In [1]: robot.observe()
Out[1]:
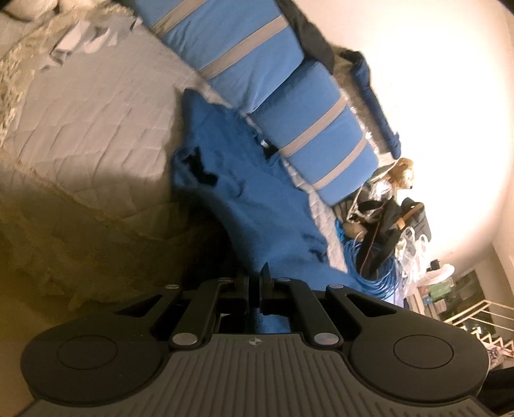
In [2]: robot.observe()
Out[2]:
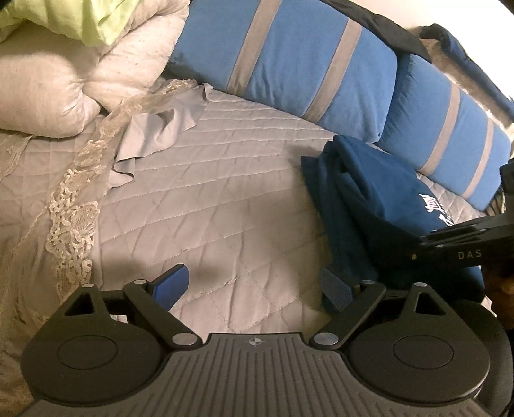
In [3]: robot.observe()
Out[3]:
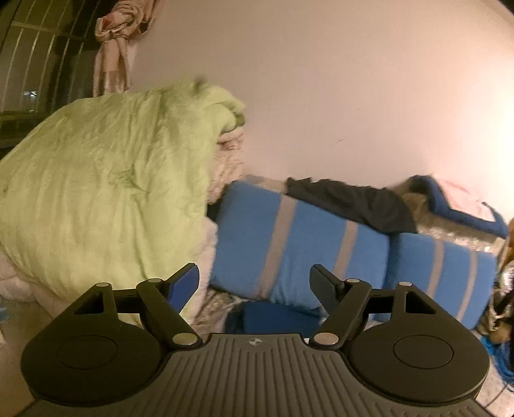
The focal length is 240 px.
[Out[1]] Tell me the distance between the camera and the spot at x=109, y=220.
approx. 215 mm
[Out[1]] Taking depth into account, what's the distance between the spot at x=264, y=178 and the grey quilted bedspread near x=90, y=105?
approx. 375 mm
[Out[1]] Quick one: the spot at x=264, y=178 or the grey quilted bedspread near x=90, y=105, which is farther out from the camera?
the spot at x=264, y=178
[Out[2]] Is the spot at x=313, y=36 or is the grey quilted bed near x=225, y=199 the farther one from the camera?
the spot at x=313, y=36
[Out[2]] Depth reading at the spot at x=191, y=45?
approx. 415 mm
